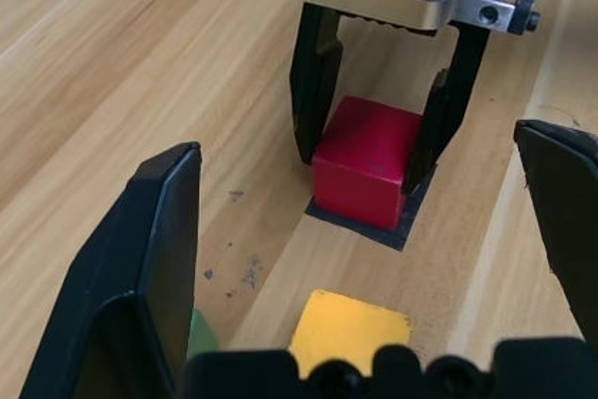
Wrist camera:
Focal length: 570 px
Q1. Test: the red block width greater than 86 mm? Answer yes or no.
A1. No

Q2. What's the depth of the red block in this frame in millimetres?
A2. 253

